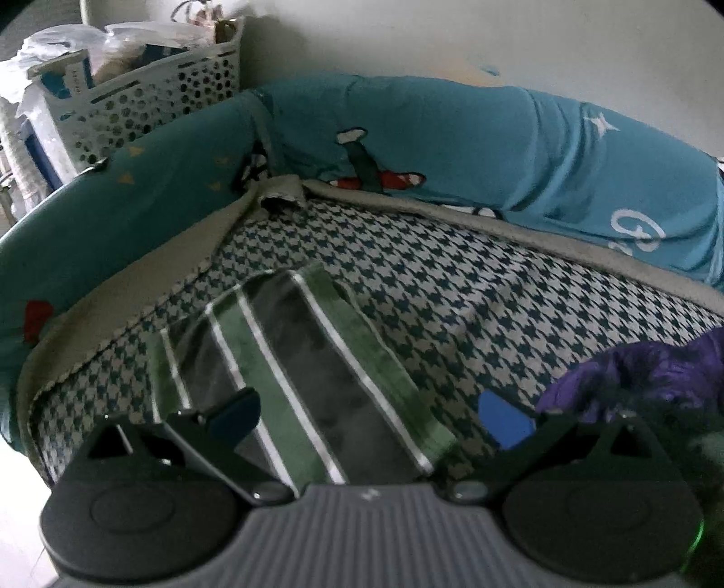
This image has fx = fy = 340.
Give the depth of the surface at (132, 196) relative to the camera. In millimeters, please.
325 millimetres
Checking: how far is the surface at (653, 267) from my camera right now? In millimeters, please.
299 millimetres
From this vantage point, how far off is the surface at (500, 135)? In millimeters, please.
346 millimetres
